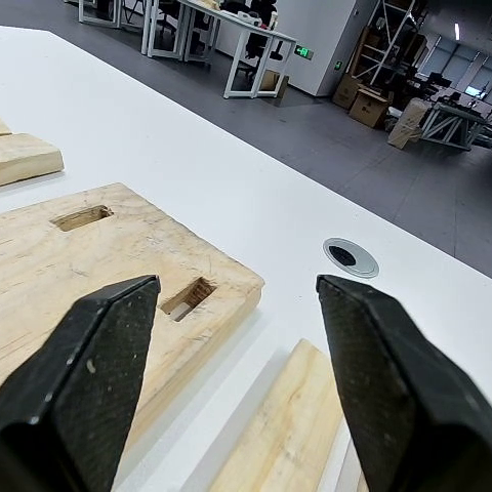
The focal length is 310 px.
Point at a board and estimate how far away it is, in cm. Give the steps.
Location: (280, 453)
Edge pixels: (256, 414), (327, 456)
Size in pixels = √((327 − 256)² + (456 − 414)²) = 82 px
Actual size ≈ 3.5 cm
Distance = focal length × actual size ÷ size in pixels = 310 × 3.5 ÷ 82 = 13.2 cm
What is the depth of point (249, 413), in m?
0.16
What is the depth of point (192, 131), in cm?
43.2
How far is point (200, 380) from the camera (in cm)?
16.7
